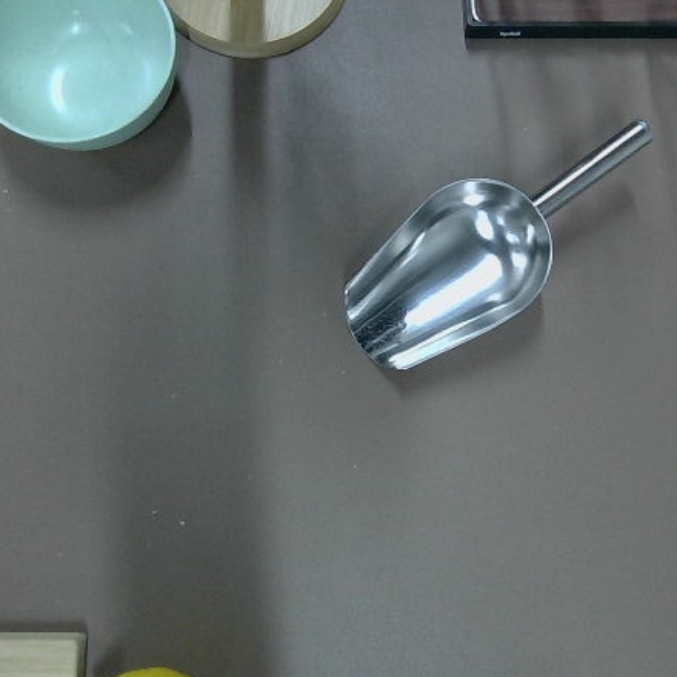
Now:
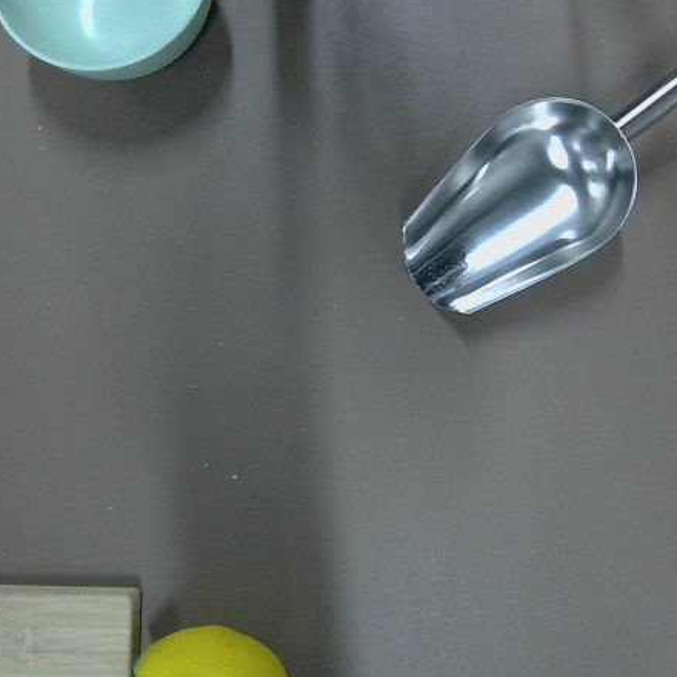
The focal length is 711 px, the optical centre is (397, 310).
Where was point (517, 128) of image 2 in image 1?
[449, 203]
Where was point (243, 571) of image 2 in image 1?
[188, 615]
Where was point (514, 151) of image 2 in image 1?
[446, 223]
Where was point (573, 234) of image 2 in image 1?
[498, 297]
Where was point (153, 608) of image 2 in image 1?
[98, 653]
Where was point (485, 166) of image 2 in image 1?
[421, 236]
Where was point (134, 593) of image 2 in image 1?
[80, 638]
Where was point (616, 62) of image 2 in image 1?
[536, 147]
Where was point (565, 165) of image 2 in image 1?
[491, 236]
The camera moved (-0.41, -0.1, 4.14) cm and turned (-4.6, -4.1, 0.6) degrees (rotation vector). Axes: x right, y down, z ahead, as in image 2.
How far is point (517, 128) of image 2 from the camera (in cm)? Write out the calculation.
In image 1: (449, 203)
Lens distortion: small
With the camera's turn undone = (449, 203) rotated by (4.6, 4.1, -0.6) degrees = (500, 142)
Disparity in x = 500 - 517 = -17 px
Pixels from centre = 500 - 397 = 103 px
Depth = (focal length * move right - pixels from centre * move ahead) / disparity = (711 * (-0.41) - 103 * 4.14) / (-17) = (-291.51 - 426.42) / (-17) = -717.93 / (-17) = 42.2 cm
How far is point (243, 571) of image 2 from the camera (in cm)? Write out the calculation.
In image 1: (188, 615)
Lens distortion: small
With the camera's turn undone = (188, 615) rotated by (4.6, 4.1, -0.6) degrees = (250, 547)
Disparity in y = 547 - 571 = -24 px
Pixels from centre = 547 - 310 = 237 px
Depth = (focal length * move down - pixels from centre * move ahead) / disparity = (711 * (-0.1) - 237 * 4.14) / (-24) = (-71.1 - 981.18) / (-24) = -1052.28 / (-24) = 43.8 cm
